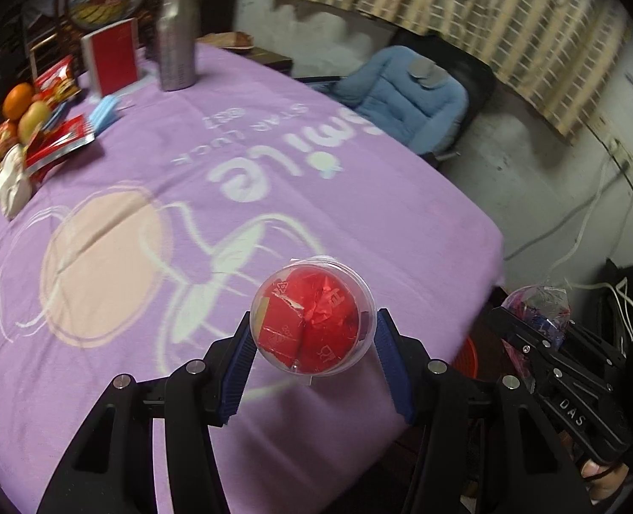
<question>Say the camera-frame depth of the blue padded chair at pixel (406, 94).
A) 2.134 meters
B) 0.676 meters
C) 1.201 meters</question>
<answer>B</answer>
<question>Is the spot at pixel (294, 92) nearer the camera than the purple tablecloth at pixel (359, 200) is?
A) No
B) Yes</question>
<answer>A</answer>
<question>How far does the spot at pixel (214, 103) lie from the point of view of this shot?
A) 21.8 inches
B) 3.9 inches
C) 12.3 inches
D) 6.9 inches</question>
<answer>C</answer>
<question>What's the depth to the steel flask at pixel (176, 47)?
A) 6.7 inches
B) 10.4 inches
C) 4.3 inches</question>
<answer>B</answer>
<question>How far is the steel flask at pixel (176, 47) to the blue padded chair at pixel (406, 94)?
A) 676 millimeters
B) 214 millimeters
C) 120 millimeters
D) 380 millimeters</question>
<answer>A</answer>
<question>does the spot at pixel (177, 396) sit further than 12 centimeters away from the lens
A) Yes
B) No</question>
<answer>B</answer>
